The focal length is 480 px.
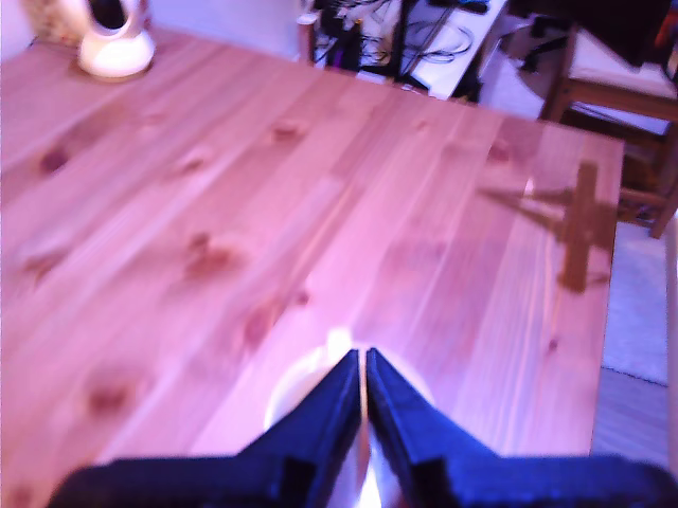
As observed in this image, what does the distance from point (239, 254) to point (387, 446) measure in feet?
1.070

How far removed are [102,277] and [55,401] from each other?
0.336 ft

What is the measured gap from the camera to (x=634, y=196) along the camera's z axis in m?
1.409

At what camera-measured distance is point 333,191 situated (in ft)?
1.494

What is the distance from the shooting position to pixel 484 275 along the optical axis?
1.289ft

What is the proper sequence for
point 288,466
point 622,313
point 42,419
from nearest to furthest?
1. point 288,466
2. point 42,419
3. point 622,313

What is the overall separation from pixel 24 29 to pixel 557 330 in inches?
26.99

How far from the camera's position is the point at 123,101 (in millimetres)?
540

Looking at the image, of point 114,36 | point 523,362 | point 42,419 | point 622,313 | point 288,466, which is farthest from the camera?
point 622,313

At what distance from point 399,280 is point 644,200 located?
4.353ft

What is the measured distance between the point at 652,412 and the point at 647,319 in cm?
26.8

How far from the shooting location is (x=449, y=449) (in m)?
0.078

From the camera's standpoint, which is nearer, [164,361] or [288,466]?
[288,466]

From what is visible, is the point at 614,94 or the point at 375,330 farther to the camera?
the point at 614,94

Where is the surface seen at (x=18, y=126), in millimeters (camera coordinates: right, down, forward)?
(-338, -138, 501)

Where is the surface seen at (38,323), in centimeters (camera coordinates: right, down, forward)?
(-21.9, 4.7, 34.7)

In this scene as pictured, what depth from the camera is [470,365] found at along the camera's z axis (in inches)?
13.29

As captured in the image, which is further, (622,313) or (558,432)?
(622,313)

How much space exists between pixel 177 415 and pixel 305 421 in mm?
249

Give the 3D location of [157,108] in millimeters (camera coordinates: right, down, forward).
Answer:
(-205, -167, 533)

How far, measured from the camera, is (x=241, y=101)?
1.811ft

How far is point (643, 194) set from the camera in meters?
1.401

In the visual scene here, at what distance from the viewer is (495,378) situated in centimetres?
33.2
